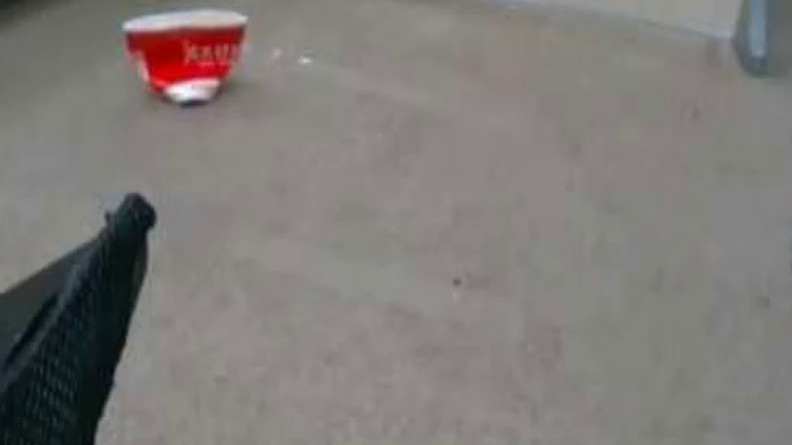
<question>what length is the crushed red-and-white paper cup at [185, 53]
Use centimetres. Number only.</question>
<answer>13.9</answer>
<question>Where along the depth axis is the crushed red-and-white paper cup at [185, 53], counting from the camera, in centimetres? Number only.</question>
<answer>98.9</answer>
